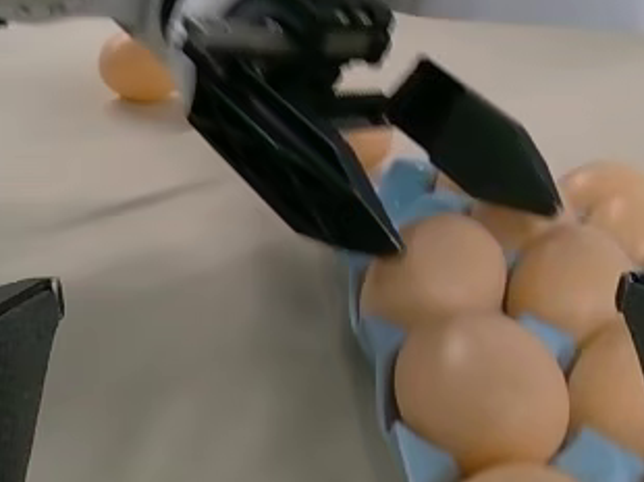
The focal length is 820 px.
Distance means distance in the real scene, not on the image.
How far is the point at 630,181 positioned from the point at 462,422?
183mm

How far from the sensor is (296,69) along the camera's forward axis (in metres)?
0.26

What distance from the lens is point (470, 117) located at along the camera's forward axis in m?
0.28

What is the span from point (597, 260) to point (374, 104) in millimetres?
93

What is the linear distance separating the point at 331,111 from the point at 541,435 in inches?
5.04

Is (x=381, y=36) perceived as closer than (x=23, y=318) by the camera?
No

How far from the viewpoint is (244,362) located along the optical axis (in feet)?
0.86

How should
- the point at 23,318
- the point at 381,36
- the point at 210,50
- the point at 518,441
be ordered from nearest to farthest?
the point at 23,318 < the point at 518,441 < the point at 210,50 < the point at 381,36

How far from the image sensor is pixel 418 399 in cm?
20.1

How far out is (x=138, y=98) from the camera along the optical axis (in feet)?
1.47

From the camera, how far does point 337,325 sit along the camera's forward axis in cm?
29.1

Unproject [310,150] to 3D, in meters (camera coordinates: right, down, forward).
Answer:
(-0.003, -0.025, 0.226)

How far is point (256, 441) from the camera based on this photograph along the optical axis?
0.23 metres

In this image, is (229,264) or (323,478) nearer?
(323,478)

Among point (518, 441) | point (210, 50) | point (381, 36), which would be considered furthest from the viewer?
point (381, 36)

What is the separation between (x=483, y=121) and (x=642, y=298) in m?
0.18

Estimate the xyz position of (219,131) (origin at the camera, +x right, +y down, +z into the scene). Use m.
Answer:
(-0.030, -0.032, 0.241)

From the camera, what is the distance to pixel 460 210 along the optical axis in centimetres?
30.5

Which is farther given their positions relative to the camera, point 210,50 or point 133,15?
point 133,15

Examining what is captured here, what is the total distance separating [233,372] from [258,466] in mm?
41

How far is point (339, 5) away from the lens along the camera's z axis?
0.872 feet

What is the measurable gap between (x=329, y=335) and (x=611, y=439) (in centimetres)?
10.7

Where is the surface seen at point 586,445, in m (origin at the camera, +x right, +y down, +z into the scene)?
(0.064, 0.049, 0.199)
